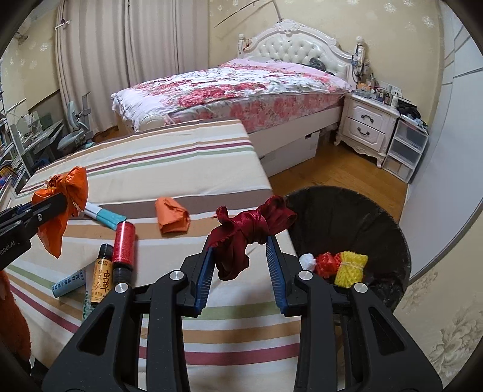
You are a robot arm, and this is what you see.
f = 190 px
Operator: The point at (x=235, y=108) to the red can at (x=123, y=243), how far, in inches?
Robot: 28.4 in
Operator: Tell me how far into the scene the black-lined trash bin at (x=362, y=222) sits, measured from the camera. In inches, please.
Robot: 12.8 in
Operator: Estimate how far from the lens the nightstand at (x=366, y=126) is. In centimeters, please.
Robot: 129.1 cm
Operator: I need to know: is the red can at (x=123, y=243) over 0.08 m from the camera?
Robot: Yep
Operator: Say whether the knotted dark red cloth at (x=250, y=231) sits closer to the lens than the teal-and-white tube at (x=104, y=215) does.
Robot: Yep
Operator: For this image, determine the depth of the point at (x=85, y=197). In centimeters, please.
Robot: 13.3 cm
